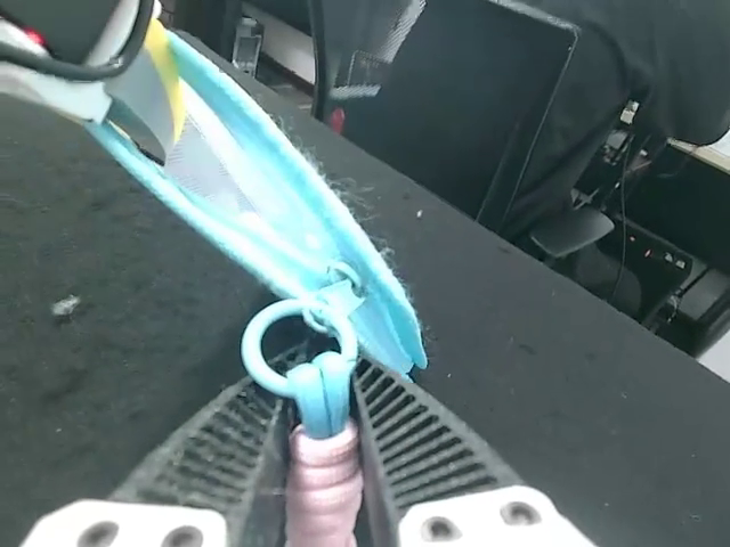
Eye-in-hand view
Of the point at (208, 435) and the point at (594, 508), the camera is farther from the point at (594, 508).
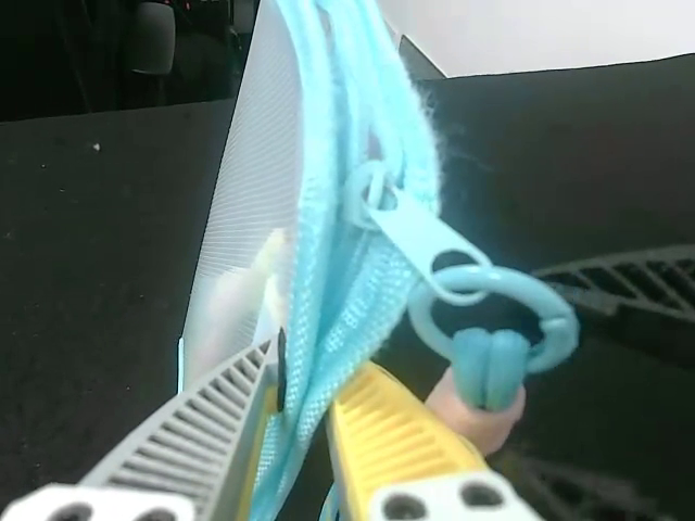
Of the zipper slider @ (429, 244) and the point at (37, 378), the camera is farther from the point at (37, 378).
